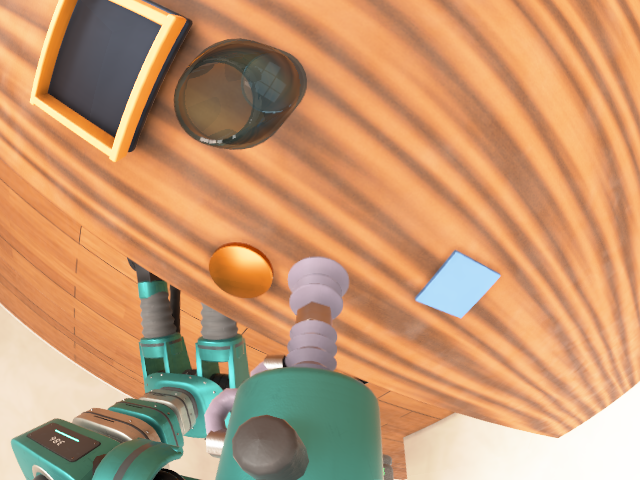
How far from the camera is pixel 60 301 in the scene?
1542 millimetres

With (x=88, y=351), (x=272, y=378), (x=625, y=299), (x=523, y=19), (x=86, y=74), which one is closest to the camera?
(x=272, y=378)

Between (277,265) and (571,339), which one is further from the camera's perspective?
(571,339)

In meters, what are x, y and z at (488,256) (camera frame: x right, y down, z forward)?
(0.171, 0.017, 0.280)

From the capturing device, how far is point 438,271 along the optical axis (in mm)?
288

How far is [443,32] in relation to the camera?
178 millimetres

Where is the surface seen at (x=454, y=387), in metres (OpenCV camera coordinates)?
(0.210, 0.231, 0.412)

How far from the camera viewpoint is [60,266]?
136.4cm

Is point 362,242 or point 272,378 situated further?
point 362,242

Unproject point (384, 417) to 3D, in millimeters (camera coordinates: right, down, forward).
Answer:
(474, 1305, 1971)

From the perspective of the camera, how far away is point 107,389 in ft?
6.86

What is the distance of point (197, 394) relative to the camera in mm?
586

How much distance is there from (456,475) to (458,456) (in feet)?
0.48

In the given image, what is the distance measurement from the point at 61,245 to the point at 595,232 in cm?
202.3

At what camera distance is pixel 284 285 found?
310mm

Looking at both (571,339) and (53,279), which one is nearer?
(571,339)

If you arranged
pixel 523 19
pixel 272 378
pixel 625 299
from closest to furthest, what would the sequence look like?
pixel 272 378 < pixel 523 19 < pixel 625 299

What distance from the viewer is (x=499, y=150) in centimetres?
22.2

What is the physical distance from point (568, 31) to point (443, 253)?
0.801ft

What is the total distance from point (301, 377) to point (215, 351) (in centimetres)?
65.0

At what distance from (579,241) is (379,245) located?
0.24 m

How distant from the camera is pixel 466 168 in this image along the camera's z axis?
0.23 m

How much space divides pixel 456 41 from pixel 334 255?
213mm
